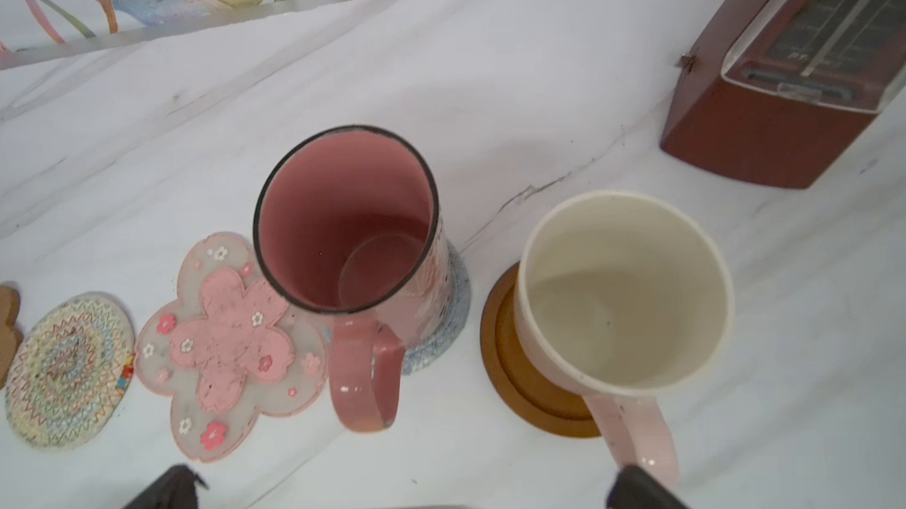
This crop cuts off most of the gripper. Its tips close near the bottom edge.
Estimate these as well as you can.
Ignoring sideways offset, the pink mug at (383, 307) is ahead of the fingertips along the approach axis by 8.7cm.
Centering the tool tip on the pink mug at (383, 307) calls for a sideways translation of 0.4cm to the left.
